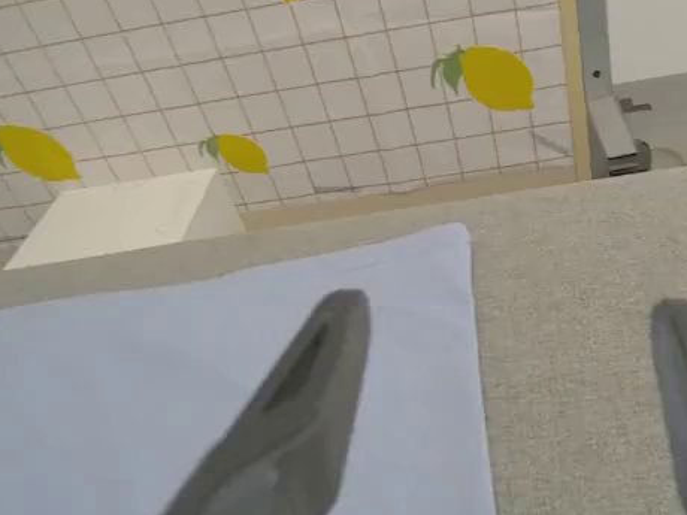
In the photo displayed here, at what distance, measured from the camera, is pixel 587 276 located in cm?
32.7

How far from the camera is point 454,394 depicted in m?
0.291

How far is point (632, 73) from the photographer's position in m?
1.020

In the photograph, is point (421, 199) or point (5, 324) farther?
point (421, 199)

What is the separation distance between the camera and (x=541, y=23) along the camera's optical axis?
802 mm

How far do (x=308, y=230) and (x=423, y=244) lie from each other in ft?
0.268

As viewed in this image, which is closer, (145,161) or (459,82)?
(459,82)

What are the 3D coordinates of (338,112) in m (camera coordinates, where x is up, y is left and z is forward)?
(0.178, 0.004, 0.918)

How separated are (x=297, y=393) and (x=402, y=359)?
8.87 inches

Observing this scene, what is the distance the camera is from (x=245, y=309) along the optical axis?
14.83 inches

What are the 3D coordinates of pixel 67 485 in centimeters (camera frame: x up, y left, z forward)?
(-8.9, 10.5, 31.1)

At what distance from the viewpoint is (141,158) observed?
1.004 m

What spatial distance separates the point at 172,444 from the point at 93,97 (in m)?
0.733

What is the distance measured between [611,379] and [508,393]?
41mm

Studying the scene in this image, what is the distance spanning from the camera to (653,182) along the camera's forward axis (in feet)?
1.257

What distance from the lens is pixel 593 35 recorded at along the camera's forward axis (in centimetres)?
97.5

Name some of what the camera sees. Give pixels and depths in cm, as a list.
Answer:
- tiled panel (45, 9): 88.8 cm
